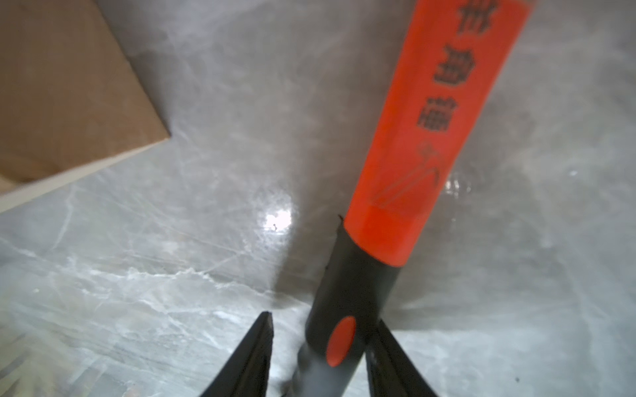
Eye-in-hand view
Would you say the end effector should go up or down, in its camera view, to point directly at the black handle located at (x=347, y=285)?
up
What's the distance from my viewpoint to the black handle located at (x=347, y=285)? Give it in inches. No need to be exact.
3 in
